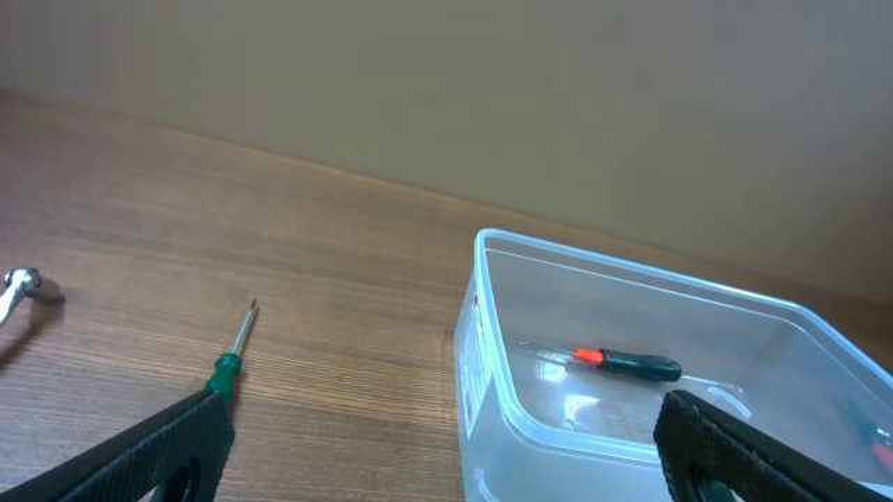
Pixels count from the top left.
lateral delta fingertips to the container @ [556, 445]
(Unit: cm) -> I'd say 4.8 centimeters right.
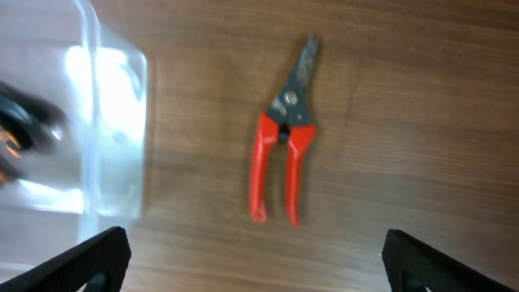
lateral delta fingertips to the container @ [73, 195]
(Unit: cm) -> I'd say 18.3 centimeters left.
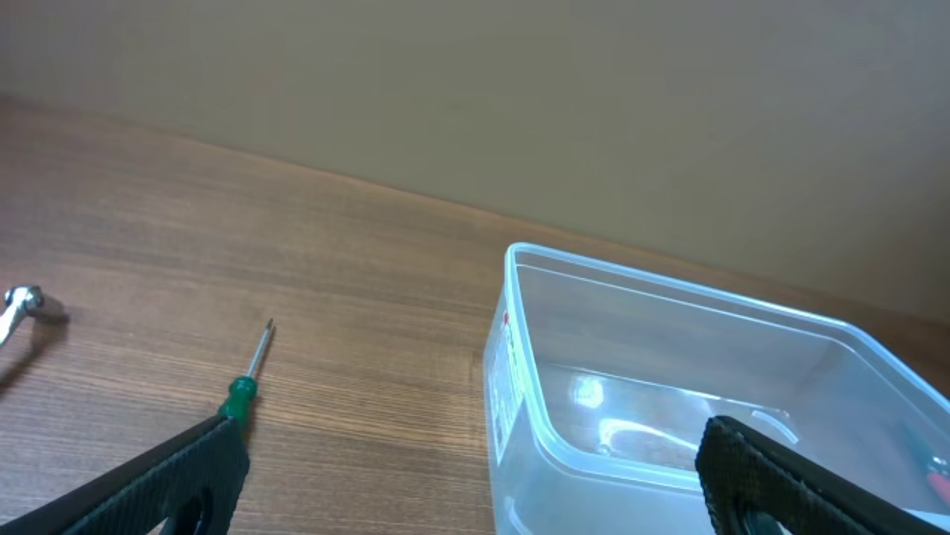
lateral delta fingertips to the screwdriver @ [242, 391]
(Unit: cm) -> I'd say 13.3 centimeters left.
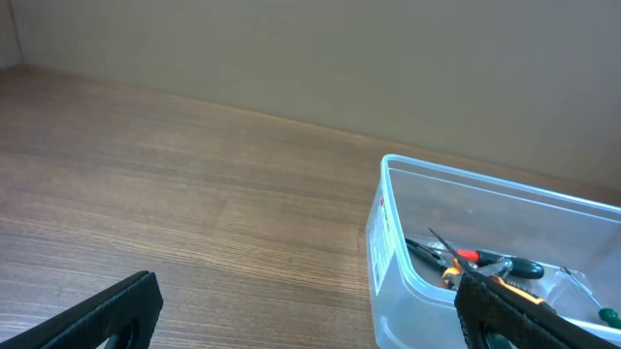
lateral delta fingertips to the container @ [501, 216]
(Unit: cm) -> I'd say 21.9 centimeters right.
